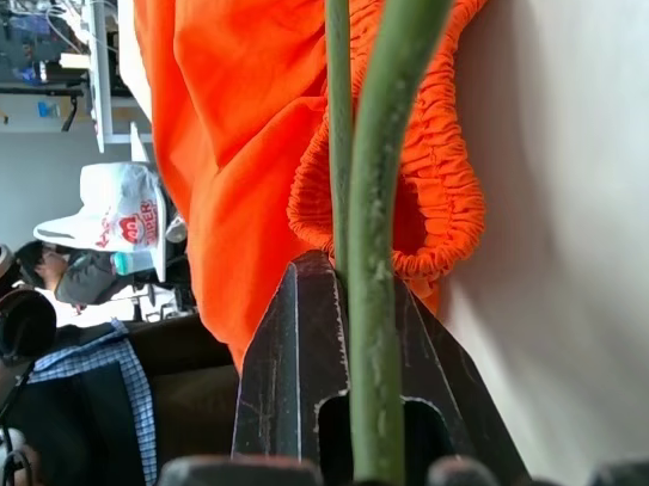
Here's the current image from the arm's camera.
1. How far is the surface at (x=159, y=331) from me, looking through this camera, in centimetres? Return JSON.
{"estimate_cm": 79.8}
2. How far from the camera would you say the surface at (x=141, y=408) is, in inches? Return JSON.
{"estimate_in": 27.1}
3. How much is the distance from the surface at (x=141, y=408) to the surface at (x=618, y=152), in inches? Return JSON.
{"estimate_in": 28.8}
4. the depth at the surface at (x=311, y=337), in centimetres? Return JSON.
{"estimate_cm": 6.5}
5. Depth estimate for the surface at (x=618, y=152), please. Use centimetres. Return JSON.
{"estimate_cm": 9.3}
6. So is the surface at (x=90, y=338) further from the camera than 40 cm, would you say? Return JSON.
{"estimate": true}
